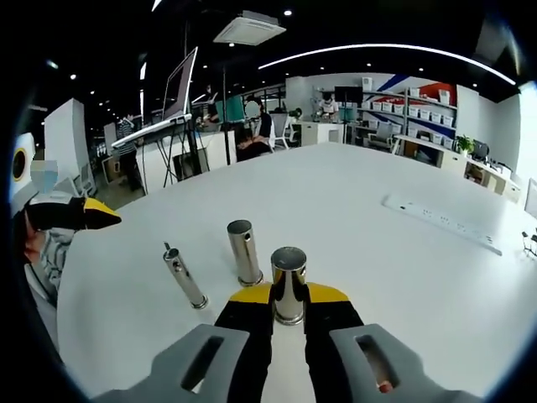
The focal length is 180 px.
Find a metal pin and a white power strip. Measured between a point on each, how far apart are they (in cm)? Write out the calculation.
Metal pin: pixel (288, 259), depth ≈ 10.0 cm
White power strip: pixel (392, 201), depth ≈ 29.3 cm
Difference in the image plane ≈ 21.6 cm
Depth difference = 29.3 - 10.0 = 19.3 cm
Total distance = √(difference in the image plane² + depth difference²) = √(21.6² + 19.3²) = 29.0 cm
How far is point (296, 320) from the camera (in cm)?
11.9
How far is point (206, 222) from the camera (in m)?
0.256
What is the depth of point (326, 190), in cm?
34.5
